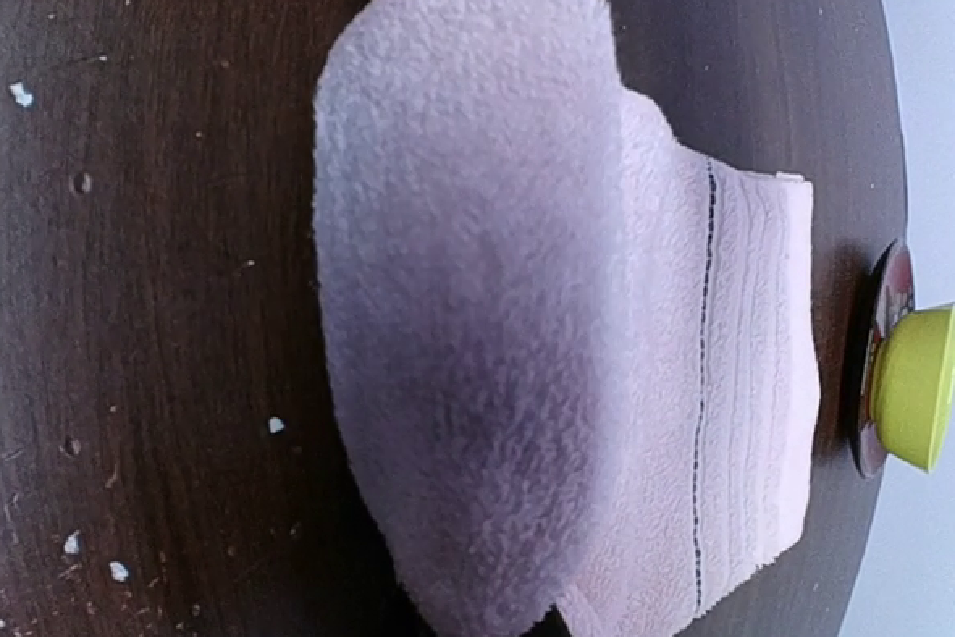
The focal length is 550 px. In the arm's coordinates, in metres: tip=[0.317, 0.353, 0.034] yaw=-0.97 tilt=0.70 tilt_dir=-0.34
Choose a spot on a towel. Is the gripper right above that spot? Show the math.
Towel: at (566, 298)
Where the gripper would land: (417, 537)
Gap right in the picture: about -0.006 m, after correcting for the viewing angle (in raw pixels, the point is right of the landing spot)
Gap up in the picture: about 0.053 m
Picture right, in the arm's axes = (cos(yaw), sin(yaw)) = (cos(-0.97), sin(-0.97)) = (0.565, -0.825)
Picture up, in the arm's axes = (-sin(yaw), cos(yaw)) = (0.825, 0.565)
Move = gap right * picture right + gap up * picture up = -0.006 * (0.565, -0.825) + 0.053 * (0.825, 0.565) = (0.040, 0.035) m
Target = tip + move = (0.317, 0.353) + (0.040, 0.035) = (0.357, 0.388) m
Length of the move = sqrt(0.040^2 + 0.035^2) = 0.053 m
Lined up (within 0.02 m)? 0.053 >= 0.02, so no
